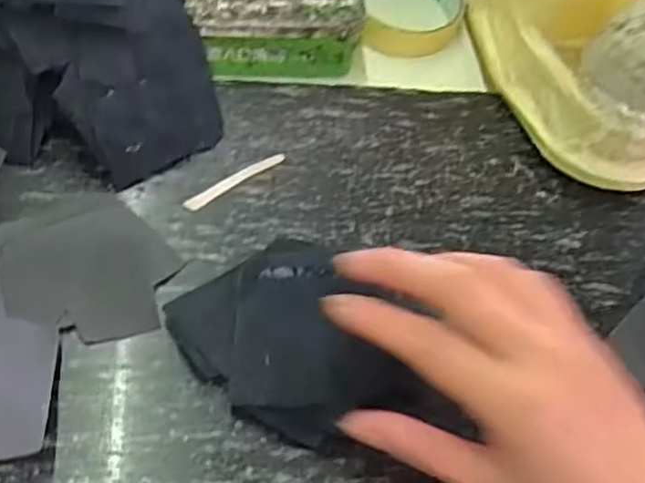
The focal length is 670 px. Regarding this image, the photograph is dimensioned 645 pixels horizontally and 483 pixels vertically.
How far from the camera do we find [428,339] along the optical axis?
0.253 metres

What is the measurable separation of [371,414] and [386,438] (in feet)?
0.037

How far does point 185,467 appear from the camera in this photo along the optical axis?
28.9 cm

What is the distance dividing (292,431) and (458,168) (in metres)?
0.195

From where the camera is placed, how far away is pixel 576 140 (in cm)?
40.1

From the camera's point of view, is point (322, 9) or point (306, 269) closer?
point (306, 269)

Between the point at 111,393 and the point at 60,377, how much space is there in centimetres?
2.5

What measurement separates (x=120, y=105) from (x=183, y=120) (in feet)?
0.127

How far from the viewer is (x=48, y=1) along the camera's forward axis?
0.326 m

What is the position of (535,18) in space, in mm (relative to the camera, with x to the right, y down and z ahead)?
(121, -130, 419)

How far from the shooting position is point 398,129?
420 millimetres

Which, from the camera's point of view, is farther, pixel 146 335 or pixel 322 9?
pixel 322 9

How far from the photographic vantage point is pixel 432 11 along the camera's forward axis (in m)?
0.512

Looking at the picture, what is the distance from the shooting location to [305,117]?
1.357 ft

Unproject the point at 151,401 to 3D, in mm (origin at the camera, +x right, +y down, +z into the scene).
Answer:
(-81, 75, 301)

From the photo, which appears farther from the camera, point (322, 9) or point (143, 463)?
point (322, 9)

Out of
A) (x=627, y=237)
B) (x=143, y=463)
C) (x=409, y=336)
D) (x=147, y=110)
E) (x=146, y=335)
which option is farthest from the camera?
(x=627, y=237)

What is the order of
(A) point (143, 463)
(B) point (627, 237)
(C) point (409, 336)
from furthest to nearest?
(B) point (627, 237) > (A) point (143, 463) > (C) point (409, 336)

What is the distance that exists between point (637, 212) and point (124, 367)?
12.01 inches

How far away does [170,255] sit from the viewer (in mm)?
343

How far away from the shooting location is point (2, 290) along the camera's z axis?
31.0 cm

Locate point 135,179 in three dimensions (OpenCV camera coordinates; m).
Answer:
(-0.105, -0.034, 0.361)

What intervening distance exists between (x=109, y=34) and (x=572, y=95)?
25.7 cm
